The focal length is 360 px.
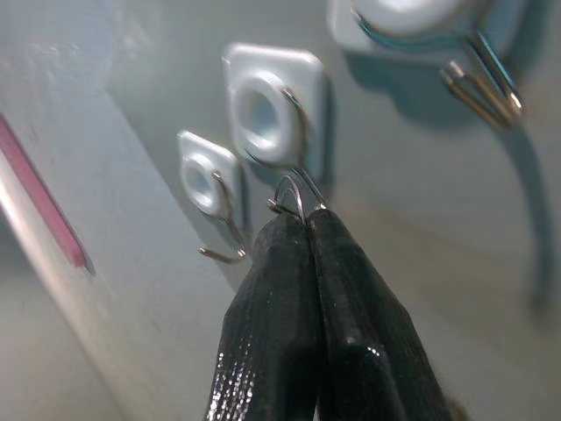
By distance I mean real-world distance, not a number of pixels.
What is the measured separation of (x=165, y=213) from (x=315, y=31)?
167mm

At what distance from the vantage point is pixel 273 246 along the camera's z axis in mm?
78

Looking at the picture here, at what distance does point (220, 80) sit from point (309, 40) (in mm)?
45

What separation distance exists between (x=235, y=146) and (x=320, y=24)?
6.0 centimetres

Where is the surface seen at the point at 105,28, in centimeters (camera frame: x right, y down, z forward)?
(-8.8, -9.0, 18.1)

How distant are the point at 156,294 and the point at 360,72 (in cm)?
29.7

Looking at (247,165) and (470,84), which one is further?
(247,165)

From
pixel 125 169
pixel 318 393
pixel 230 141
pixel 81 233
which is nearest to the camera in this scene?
pixel 318 393

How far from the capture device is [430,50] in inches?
2.82

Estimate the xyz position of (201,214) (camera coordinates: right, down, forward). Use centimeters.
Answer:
(-4.1, 0.5, 19.1)

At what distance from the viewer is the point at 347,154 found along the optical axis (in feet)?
0.338

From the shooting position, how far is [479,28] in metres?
0.064

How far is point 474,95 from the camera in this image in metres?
0.070

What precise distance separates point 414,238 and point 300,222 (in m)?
0.031

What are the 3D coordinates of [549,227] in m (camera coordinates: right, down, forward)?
(0.055, 0.004, 0.072)

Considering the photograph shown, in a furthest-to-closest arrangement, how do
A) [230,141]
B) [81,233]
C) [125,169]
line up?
[81,233] → [125,169] → [230,141]

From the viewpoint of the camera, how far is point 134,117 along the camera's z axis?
201mm

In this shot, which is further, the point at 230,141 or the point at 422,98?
the point at 230,141

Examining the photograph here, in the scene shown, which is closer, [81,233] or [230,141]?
[230,141]

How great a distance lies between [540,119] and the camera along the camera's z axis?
0.064 meters

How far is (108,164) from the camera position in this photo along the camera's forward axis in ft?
0.906

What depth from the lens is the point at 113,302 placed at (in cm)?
54.5

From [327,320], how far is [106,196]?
304 mm
